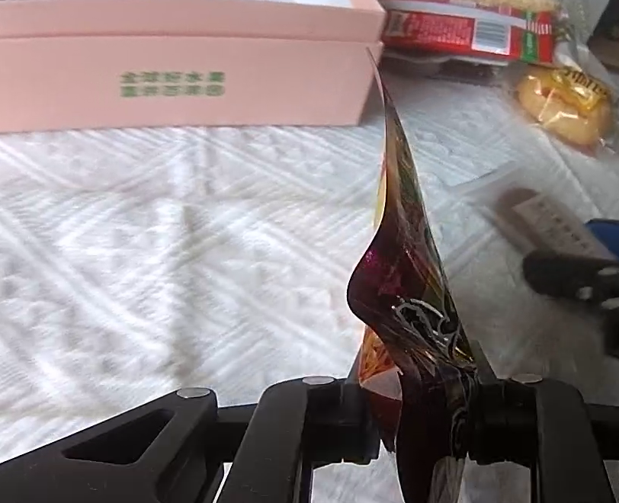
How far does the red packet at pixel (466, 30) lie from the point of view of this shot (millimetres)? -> 318 millimeters
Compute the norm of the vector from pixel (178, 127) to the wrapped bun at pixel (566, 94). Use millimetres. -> 233 millimeters
